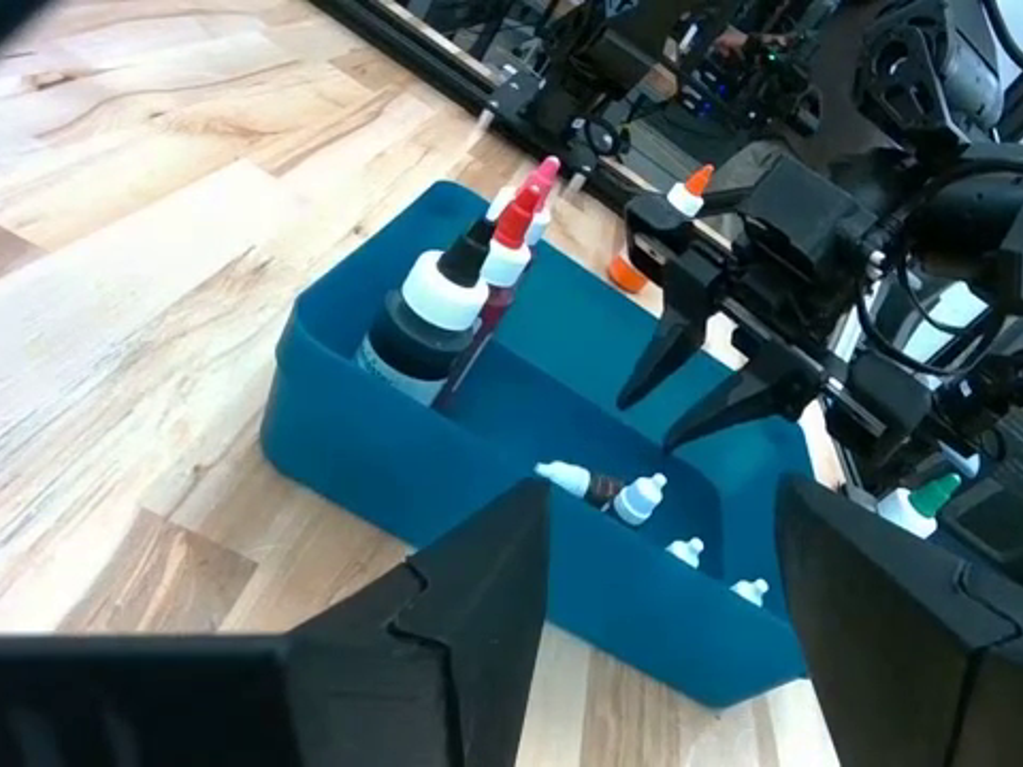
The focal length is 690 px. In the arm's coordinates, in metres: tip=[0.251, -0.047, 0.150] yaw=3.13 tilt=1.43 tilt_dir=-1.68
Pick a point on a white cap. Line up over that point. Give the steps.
White cap: at (446, 305)
Going straight down, the gripper lands: below the picture
Offset right in the picture ~ -0.042 m
Offset up in the picture ~ 0.134 m
Picture right, in the arm's axes = (cos(yaw), sin(yaw)) = (cos(3.13), sin(3.13)) = (-1.000, 0.012)
Picture up, in the arm's axes = (-sin(yaw), cos(yaw)) = (-0.012, -1.000)
Move = offset right * picture right + offset up * picture up = -0.042 * (-1.000, 0.012) + 0.134 * (-0.012, -1.000) = (0.040, -0.135) m
New position = tip + move = (0.251, -0.047) + (0.040, -0.135) = (0.291, -0.182) m
Length of the move = sqrt(0.040**2 + (-0.135)**2) = 0.141 m
Lined up before moving (within 0.02 m)? 0.141 >= 0.02, so no
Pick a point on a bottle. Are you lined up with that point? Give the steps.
Bottle: at (418, 339)
Going straight down, the gripper lands: below the picture
Offset right in the picture ~ -0.044 m
Offset up in the picture ~ 0.131 m
Picture right, in the arm's axes = (cos(yaw), sin(yaw)) = (cos(3.13), sin(3.13)) = (-1.000, 0.012)
Picture up, in the arm's axes = (-sin(yaw), cos(yaw)) = (-0.012, -1.000)
Move = offset right * picture right + offset up * picture up = -0.044 * (-1.000, 0.012) + 0.131 * (-0.012, -1.000) = (0.042, -0.132) m
New position = tip + move = (0.251, -0.047) + (0.042, -0.132) = (0.293, -0.179) m
Length of the move = sqrt(0.042**2 + (-0.132)**2) = 0.139 m
Lined up (within 0.02 m)? 0.139 >= 0.02, so no
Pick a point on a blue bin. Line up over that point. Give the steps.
Blue bin: at (414, 465)
Going straight down, the gripper lands: below the picture
Offset right in the picture ~ -0.021 m
Offset up in the picture ~ 0.116 m
Picture right, in the arm's axes = (cos(yaw), sin(yaw)) = (cos(3.13), sin(3.13)) = (-1.000, 0.012)
Picture up, in the arm's axes = (-sin(yaw), cos(yaw)) = (-0.012, -1.000)
Move = offset right * picture right + offset up * picture up = -0.021 * (-1.000, 0.012) + 0.116 * (-0.012, -1.000) = (0.020, -0.116) m
New position = tip + move = (0.251, -0.047) + (0.020, -0.116) = (0.271, -0.163) m
Length of the move = sqrt(0.020**2 + (-0.116)**2) = 0.118 m
Lined up before moving (within 0.02 m)? 0.118 >= 0.02, so no
